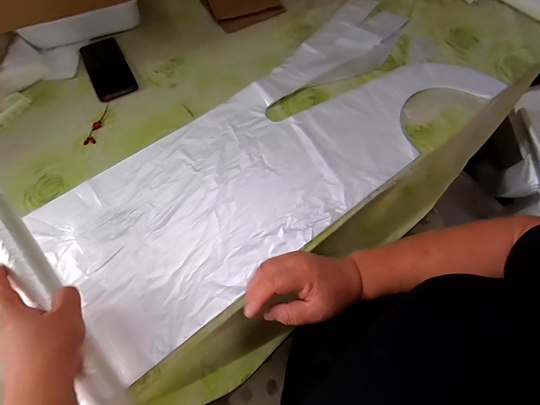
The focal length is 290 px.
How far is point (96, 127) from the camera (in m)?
0.533
